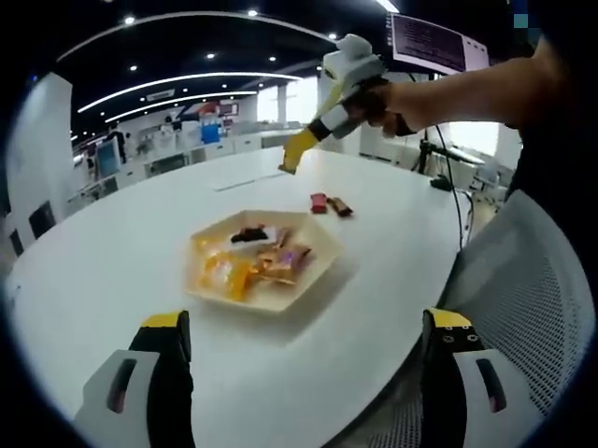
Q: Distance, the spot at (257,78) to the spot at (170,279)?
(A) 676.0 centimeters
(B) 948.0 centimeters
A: A
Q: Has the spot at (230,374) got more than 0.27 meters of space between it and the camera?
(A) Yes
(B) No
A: B
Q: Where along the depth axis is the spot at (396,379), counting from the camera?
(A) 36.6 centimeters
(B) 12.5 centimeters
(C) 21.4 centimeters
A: B
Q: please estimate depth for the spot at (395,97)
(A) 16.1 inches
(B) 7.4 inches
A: B
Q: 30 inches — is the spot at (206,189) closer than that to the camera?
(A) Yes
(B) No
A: A
